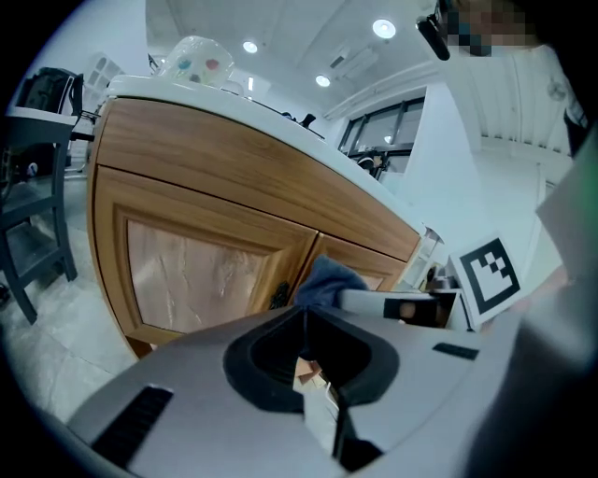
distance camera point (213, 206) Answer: 12.1cm
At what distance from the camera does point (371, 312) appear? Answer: 12.6cm
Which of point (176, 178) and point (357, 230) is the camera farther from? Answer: Point (357, 230)
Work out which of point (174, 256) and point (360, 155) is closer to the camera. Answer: Point (174, 256)
